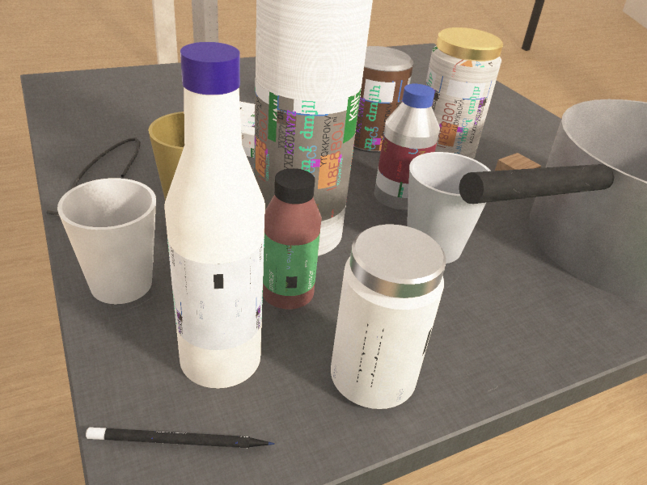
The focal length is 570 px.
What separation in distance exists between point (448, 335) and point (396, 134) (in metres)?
0.211

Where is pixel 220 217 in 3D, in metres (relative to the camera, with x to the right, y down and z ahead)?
(-0.058, -0.014, 0.324)

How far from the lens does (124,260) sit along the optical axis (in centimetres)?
43.7

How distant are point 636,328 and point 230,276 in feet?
1.191

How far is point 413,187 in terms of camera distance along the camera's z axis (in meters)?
0.511

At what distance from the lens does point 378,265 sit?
341 mm

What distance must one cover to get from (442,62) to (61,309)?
45.7 cm

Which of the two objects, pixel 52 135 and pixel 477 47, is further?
pixel 52 135

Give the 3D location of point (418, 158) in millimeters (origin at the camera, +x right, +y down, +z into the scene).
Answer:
(88, -78, 533)

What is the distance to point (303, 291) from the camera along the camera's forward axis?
0.472 m

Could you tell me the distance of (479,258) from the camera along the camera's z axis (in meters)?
0.558

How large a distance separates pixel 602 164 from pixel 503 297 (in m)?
0.141

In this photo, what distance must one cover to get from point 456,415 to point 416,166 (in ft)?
0.762

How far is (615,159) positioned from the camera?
0.649 m

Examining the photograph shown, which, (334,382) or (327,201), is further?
(327,201)

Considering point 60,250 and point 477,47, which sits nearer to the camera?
point 60,250

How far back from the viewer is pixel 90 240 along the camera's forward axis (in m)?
0.416

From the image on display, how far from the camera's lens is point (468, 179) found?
0.397 m

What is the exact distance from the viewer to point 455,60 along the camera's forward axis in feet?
2.046

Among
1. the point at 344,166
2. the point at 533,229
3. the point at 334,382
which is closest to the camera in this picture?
the point at 334,382

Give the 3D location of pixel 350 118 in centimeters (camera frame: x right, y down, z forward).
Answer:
(2.2, -10.2, 47.0)

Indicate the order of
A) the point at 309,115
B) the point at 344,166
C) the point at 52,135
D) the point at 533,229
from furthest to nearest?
the point at 52,135, the point at 533,229, the point at 344,166, the point at 309,115

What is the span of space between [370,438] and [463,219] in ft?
0.702
